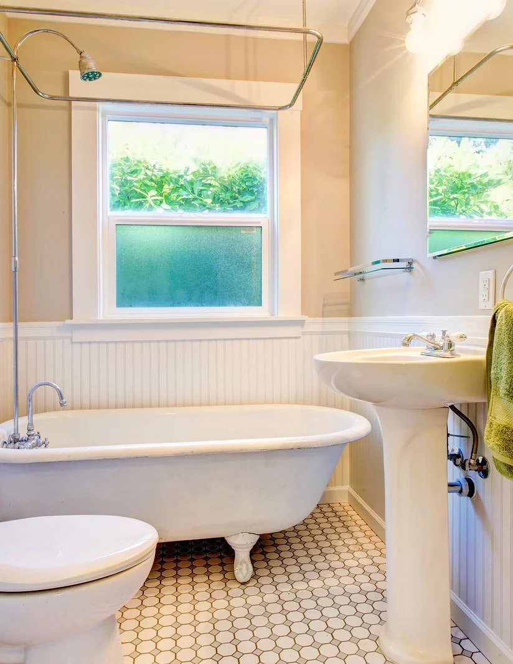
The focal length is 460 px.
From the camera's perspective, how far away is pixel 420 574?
131 cm

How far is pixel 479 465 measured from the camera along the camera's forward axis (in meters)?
1.39

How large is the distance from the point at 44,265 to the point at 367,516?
2.03 metres

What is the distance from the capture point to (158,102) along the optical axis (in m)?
2.17

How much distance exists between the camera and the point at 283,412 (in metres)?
2.29

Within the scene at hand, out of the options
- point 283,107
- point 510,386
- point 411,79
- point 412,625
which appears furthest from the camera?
point 283,107

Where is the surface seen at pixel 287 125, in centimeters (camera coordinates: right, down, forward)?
(17, -109, 242)

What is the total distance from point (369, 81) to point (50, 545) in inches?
91.4

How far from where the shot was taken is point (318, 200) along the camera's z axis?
8.19 feet

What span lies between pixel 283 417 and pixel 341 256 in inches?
37.1

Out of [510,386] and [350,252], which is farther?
[350,252]

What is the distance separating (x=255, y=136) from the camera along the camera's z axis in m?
2.52

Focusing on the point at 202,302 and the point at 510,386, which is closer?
the point at 510,386

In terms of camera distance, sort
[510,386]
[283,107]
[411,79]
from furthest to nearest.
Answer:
[283,107], [411,79], [510,386]

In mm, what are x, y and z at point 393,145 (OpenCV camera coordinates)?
(595, -813, 1992)

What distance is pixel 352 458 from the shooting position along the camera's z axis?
2.51 m

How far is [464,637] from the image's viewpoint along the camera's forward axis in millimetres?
1449

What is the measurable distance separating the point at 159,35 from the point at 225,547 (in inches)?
99.2

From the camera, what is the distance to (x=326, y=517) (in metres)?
2.35

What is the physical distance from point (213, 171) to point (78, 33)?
919 millimetres

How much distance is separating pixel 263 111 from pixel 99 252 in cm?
114

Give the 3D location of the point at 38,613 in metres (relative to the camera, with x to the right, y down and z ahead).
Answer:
(-0.49, 0.63, 1.03)

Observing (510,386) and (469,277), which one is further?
(469,277)
